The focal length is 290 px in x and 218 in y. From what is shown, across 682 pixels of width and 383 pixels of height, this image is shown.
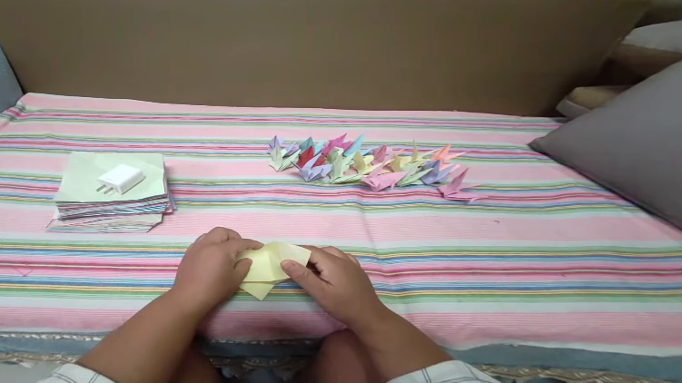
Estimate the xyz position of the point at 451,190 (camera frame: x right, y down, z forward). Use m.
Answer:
(0.169, -0.005, 0.574)

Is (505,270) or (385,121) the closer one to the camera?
(505,270)

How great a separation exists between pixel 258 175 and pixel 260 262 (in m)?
0.224

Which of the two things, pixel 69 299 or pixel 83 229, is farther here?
pixel 83 229

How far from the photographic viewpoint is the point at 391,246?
471mm

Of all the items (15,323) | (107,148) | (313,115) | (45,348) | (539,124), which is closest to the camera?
(15,323)

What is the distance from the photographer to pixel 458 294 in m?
0.429

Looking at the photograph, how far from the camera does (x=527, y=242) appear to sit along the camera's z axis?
0.541 meters

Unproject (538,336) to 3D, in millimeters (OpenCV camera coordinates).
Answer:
(210, 219, 448)

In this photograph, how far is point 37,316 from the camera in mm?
246

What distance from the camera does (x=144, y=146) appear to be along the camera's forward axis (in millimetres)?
489

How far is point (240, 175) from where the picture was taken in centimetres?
50.2

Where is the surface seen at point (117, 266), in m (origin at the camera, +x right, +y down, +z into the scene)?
(-0.263, 0.126, 0.294)

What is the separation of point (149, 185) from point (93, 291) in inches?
7.15

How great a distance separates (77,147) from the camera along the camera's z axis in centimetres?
44.4

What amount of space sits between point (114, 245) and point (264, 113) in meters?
0.526

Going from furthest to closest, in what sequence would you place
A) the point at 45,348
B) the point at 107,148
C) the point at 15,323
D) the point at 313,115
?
1. the point at 313,115
2. the point at 107,148
3. the point at 45,348
4. the point at 15,323

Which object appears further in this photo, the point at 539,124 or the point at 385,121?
the point at 539,124

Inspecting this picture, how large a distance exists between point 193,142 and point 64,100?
0.428 meters

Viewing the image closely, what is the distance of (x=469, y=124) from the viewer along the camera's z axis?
0.893 metres

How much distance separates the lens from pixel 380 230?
19.03 inches

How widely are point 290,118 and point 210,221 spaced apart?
443mm

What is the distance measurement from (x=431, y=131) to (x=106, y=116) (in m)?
0.781
